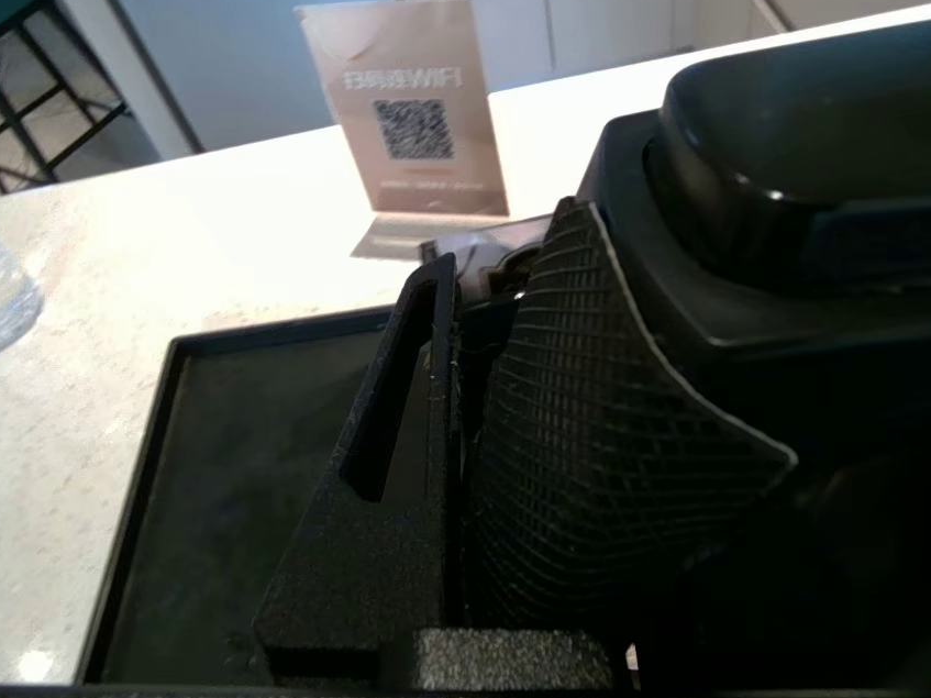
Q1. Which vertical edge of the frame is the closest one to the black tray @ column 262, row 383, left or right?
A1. Left.

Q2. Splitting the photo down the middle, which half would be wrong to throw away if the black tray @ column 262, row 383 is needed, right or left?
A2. Left.

